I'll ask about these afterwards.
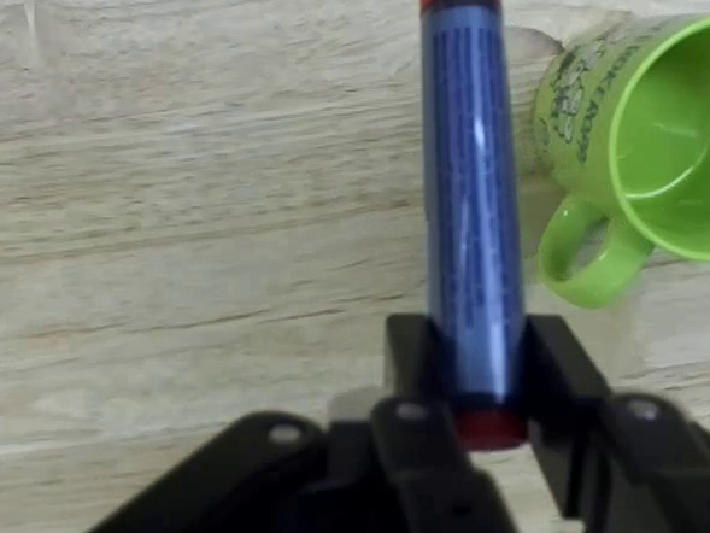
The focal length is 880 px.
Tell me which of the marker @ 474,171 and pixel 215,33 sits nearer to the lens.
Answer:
The marker @ 474,171.
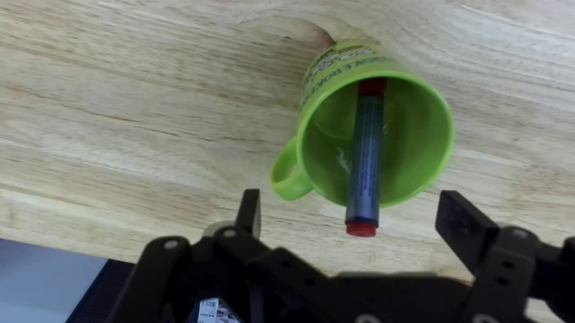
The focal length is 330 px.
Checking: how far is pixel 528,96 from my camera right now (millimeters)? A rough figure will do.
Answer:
About 261 millimetres.
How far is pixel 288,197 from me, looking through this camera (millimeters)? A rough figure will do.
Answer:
About 217 millimetres.
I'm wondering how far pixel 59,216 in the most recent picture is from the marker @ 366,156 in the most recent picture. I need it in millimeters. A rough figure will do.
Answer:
About 325 millimetres.
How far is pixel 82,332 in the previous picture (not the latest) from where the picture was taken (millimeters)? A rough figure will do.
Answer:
About 405 millimetres.
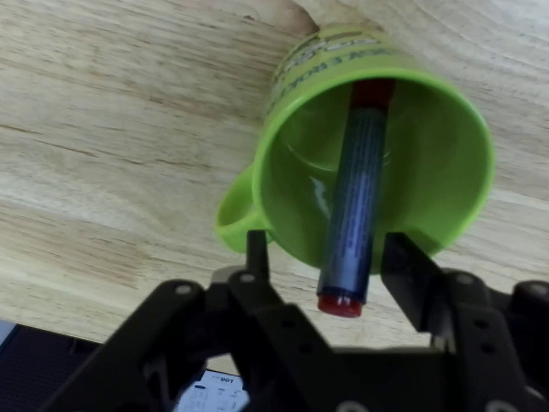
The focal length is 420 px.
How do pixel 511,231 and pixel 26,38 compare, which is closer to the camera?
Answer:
Pixel 26,38.
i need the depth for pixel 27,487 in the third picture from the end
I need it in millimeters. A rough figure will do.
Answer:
About 422 millimetres.
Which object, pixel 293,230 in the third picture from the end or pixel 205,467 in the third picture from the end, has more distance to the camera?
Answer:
Pixel 293,230 in the third picture from the end.
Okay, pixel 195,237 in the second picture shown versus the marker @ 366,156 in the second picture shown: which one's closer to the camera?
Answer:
The marker @ 366,156 in the second picture shown.
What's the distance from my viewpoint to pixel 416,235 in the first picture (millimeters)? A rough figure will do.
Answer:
About 407 millimetres.
